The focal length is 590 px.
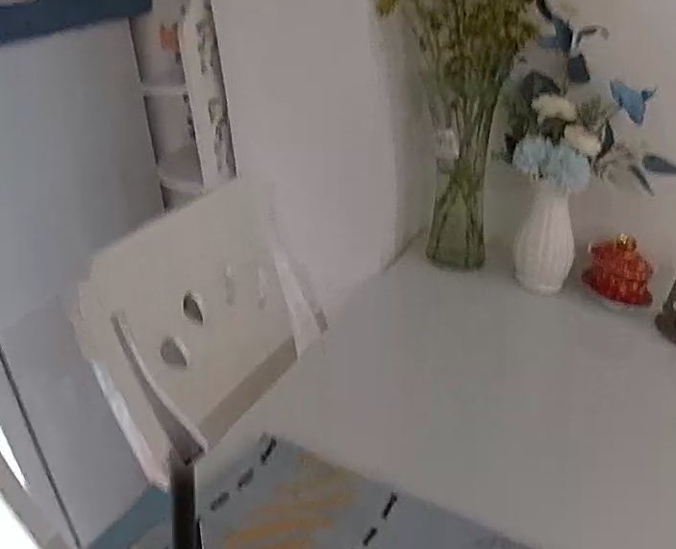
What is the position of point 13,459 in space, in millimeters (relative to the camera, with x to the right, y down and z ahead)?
(-621, 338, 978)

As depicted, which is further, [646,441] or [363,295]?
[363,295]

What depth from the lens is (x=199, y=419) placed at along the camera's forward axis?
2.122 feet

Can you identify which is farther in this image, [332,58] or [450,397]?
[332,58]

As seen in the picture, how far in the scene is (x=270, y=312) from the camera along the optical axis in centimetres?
79.2

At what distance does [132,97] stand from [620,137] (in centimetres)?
86.3

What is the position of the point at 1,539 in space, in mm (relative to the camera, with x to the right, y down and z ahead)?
(-313, 240, 448)

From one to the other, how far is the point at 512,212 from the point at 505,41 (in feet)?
0.877

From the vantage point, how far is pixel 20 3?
82.8cm

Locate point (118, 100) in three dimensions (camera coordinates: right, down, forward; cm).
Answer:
(-39.2, -35.8, 107.1)

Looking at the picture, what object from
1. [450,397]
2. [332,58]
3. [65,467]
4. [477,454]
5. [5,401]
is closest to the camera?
[477,454]

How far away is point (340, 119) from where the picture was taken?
2.706 ft

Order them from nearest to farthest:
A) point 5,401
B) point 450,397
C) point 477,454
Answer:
point 477,454
point 450,397
point 5,401

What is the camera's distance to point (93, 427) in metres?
1.157

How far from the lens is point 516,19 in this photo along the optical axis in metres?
0.780

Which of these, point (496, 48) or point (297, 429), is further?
point (496, 48)

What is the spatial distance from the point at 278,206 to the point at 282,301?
18.4cm

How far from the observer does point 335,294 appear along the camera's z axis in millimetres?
945

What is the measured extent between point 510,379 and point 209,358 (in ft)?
1.158

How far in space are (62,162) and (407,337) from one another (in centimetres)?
68.3

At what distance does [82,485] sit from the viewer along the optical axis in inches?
45.50

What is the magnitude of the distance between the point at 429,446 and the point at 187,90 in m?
0.642

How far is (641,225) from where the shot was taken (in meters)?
0.822
